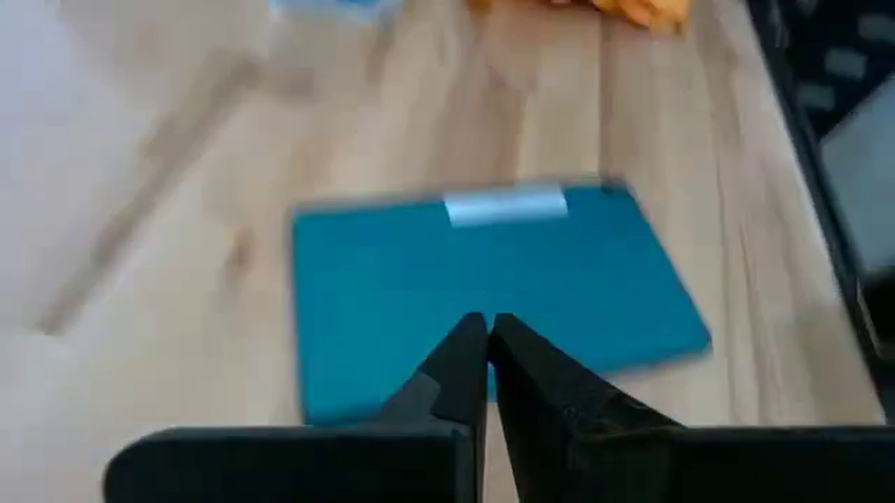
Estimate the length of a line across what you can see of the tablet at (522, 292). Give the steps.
Actual size ~ 19.4 cm
Endpoints: (296, 319), (677, 275)
Size in the image = sqrt((677 - 296)**2 + (319 - 275)**2) = 384 px
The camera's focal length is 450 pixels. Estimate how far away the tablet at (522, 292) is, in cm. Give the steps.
Distance = focal length * actual size / size in the image = 450 * 19.4 / 384 = 22.7 cm
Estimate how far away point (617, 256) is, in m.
0.243
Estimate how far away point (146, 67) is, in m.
0.266
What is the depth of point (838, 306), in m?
0.247
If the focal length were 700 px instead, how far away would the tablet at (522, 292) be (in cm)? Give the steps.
Distance = focal length * actual size / size in the image = 700 * 19.4 / 384 = 35.4 cm
